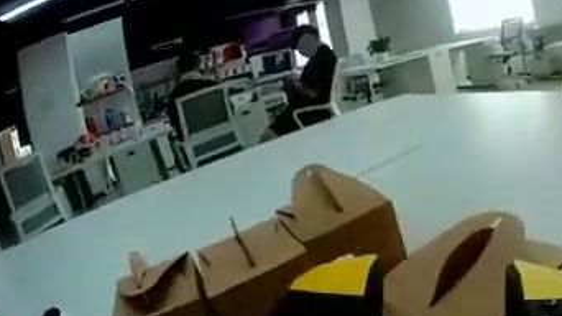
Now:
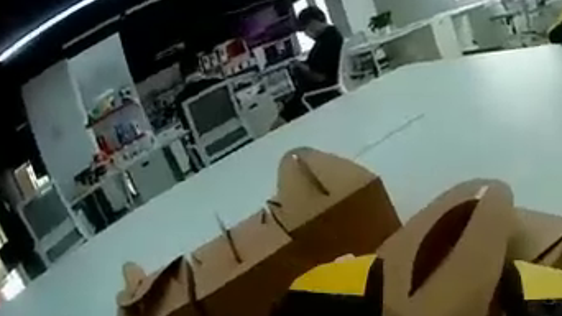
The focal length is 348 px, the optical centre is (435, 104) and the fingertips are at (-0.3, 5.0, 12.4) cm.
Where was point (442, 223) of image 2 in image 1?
[463, 246]
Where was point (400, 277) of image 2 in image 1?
[415, 290]
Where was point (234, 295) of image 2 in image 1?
[244, 296]
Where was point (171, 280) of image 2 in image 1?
[177, 275]
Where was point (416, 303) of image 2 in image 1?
[436, 313]
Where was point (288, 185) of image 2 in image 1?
[302, 198]
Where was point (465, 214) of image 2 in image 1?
[482, 241]
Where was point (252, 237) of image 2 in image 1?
[265, 244]
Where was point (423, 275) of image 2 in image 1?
[444, 290]
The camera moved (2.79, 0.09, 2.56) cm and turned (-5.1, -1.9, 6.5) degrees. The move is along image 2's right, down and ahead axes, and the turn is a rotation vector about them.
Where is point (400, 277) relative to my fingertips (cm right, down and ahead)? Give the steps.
In image 1: (415, 290)
Lens distortion: too large to triangulate
Estimated depth ~ 16.3 cm
Right of the camera ~ -1.8 cm
Down from the camera ~ 8.9 cm
From the fingertips = (right, down, depth) - fingertips = (-1.8, 8.9, 16.3) - (-0.3, 5.0, 12.4) = (-1.5, 3.9, 3.9) cm
Between the fingers? no
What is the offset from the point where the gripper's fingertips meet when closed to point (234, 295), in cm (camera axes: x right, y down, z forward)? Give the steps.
In image 1: (244, 296)
Lens distortion: too large to triangulate
Estimated depth ~ 20.2 cm
Right of the camera ~ -15.3 cm
Down from the camera ~ 14.5 cm
From the fingertips = (right, down, depth) - fingertips = (-15.3, 14.5, 20.2) - (-0.3, 5.0, 12.4) = (-15.0, 9.5, 7.8) cm
Between the fingers? no
